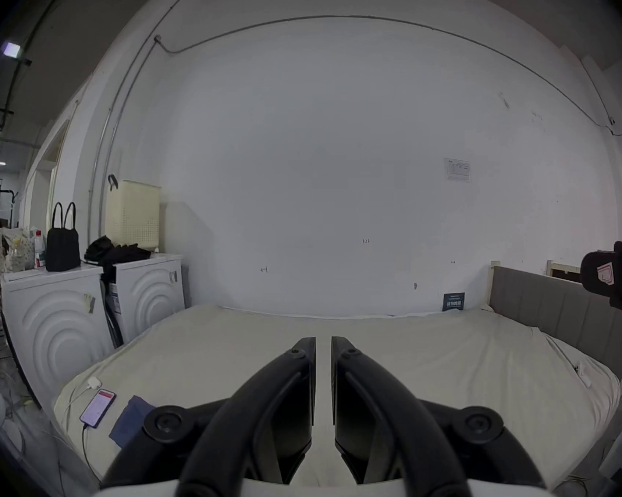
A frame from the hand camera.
Find the depth of the point at (x=346, y=176).
[a] 1.2 meters
[b] 0.3 meters
[c] 0.7 meters
[d] 0.4 meters

a

What distance separates the point at (x=313, y=302) from the point at (x=206, y=95)?
[a] 3.1 meters
[b] 1.9 meters

b

Estimate the distance from the camera to the point at (x=313, y=302).
[a] 2.7 meters
[b] 1.3 meters

b

I want to know how far the point at (x=462, y=245) is from the camera.
[a] 2.2 meters
[b] 4.2 meters
[c] 8.1 meters
[d] 1.2 meters

d

Need depth of the point at (x=256, y=243) from the camera.
[a] 5.1 meters
[b] 0.7 meters
[c] 1.3 meters
[d] 2.6 meters

c

At what distance from the camera does the point at (x=160, y=210) appear?
[a] 1.4 meters
[b] 2.2 meters

a

How far off is the point at (x=256, y=263) from whoever took this picture?
[a] 1.3 meters
[b] 0.9 meters

a

